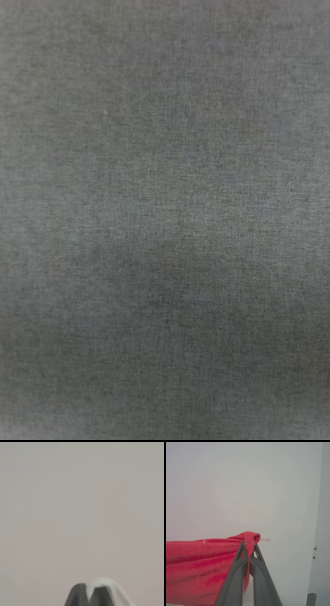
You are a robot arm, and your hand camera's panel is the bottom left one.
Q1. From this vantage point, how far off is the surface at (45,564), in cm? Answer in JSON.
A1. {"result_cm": 33.3}

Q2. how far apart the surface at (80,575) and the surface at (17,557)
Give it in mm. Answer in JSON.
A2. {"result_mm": 91}

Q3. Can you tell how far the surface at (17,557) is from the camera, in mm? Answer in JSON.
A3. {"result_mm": 315}

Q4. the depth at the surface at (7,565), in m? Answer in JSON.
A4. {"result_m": 0.312}

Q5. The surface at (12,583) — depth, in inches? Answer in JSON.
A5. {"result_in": 12.4}

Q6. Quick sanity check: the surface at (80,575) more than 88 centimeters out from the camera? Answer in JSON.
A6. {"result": false}

